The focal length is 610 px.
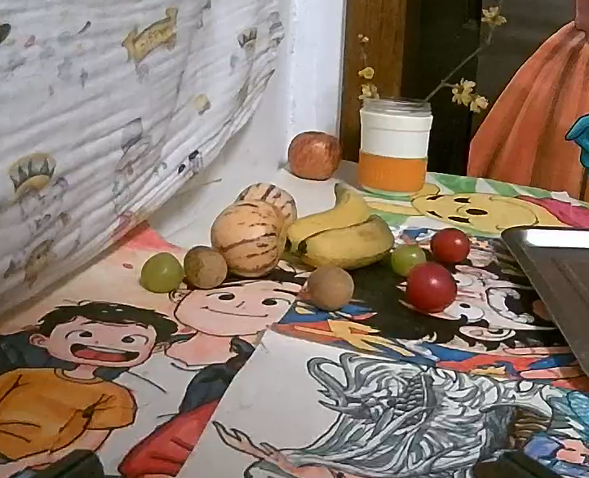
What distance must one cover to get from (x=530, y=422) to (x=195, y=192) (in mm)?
382

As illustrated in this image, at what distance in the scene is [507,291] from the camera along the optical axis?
41.6 cm

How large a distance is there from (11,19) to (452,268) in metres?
0.351

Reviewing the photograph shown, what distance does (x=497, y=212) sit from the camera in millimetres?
644

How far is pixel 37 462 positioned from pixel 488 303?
0.299 metres

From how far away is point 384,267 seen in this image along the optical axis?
1.460 feet

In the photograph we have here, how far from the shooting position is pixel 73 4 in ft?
0.941

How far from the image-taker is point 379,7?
735mm

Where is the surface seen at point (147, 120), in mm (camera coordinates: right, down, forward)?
(-96, -79, 385)

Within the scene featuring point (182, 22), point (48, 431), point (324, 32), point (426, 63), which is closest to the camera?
point (48, 431)

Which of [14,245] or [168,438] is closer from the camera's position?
[168,438]

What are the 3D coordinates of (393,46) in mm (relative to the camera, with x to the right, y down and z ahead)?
(126, -250, 744)

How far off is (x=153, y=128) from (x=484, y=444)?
289 mm

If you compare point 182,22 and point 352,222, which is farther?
point 352,222

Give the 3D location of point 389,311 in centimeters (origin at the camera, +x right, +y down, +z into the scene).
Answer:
(5.9, 4.5, 37.2)

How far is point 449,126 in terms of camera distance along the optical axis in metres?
0.969

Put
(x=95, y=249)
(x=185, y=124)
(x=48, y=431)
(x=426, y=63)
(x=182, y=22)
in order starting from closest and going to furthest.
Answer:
(x=48, y=431) → (x=95, y=249) → (x=182, y=22) → (x=185, y=124) → (x=426, y=63)

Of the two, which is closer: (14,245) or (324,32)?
(14,245)

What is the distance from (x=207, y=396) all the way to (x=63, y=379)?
6.9 centimetres

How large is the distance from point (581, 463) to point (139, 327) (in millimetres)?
237

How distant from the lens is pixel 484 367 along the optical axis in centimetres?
30.2

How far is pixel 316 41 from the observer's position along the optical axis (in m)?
0.771

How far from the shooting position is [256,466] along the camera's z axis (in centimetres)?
21.4
